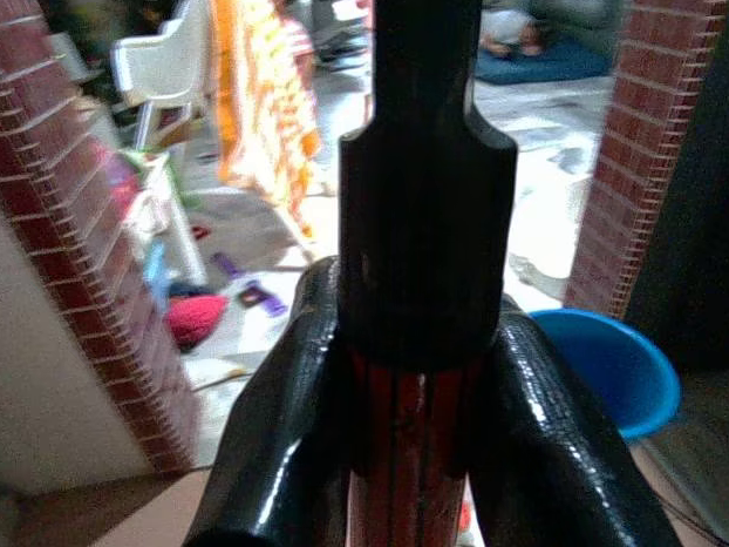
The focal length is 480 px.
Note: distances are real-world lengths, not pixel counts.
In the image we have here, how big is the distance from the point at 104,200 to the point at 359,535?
78.2 cm

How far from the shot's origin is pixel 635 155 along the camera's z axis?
799 millimetres

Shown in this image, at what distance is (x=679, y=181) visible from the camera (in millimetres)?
772

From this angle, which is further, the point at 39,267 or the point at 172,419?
the point at 172,419

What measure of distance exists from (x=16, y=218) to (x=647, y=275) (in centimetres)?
99.6

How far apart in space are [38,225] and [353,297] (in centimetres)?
67.6

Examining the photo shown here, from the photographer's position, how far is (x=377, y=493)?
0.262 feet

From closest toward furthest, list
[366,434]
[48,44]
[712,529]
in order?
[366,434], [48,44], [712,529]

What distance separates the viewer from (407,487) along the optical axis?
77 mm

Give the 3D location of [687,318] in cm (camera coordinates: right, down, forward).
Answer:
(64.8, 9.1, 94.5)

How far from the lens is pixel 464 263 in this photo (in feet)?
0.190

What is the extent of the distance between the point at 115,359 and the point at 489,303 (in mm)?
806

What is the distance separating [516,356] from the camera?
6.3cm

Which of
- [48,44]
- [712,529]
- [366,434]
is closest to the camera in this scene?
[366,434]

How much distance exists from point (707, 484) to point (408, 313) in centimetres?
105.1

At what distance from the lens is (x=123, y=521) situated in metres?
0.853

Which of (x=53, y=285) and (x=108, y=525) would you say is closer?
(x=53, y=285)

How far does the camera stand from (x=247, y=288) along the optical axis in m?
1.375

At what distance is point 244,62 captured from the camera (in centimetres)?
121.1

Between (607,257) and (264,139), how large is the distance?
89.6 cm

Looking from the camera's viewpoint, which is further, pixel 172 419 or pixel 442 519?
pixel 172 419

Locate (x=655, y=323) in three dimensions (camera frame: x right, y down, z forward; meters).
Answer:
(0.587, 0.101, 0.951)

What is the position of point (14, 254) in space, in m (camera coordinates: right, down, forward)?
(-0.450, -0.025, 0.621)
